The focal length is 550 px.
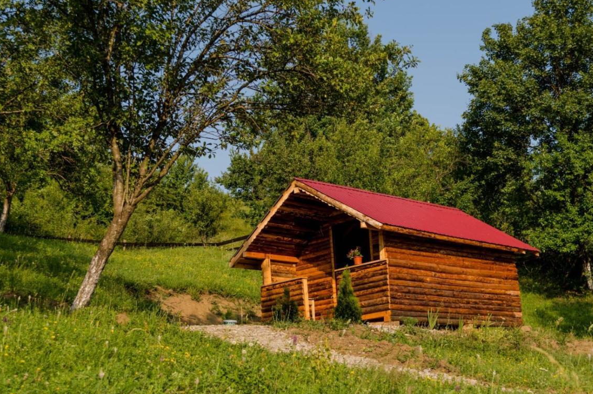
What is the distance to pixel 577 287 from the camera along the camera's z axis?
100ft

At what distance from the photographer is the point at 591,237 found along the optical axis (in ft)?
85.0

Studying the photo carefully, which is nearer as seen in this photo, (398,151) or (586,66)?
(586,66)

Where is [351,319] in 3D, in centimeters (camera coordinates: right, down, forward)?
(164, 362, 1609)

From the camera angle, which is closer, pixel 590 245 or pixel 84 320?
pixel 84 320

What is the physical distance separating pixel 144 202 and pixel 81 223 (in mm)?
10084

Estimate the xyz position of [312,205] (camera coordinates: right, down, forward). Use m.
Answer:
(0.54, 0.30, 18.54)

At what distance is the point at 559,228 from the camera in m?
29.6

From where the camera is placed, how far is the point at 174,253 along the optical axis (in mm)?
35657

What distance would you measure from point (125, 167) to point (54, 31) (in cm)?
381

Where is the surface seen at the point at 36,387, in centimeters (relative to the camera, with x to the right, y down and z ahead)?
(-249, 183, 527)

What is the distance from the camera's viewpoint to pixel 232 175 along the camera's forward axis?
4689 centimetres

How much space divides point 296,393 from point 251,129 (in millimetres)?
9587

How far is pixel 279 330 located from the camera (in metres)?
14.4

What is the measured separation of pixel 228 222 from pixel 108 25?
42.5 m

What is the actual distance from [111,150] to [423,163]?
25.6 meters

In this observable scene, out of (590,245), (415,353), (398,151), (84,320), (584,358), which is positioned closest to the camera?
(84,320)

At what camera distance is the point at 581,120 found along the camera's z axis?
3171 cm

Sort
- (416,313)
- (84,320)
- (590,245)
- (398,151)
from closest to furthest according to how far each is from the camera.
(84,320) < (416,313) < (590,245) < (398,151)

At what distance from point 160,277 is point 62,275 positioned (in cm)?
615

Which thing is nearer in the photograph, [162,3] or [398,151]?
[162,3]

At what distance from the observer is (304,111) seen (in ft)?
49.4

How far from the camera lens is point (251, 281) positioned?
29211mm
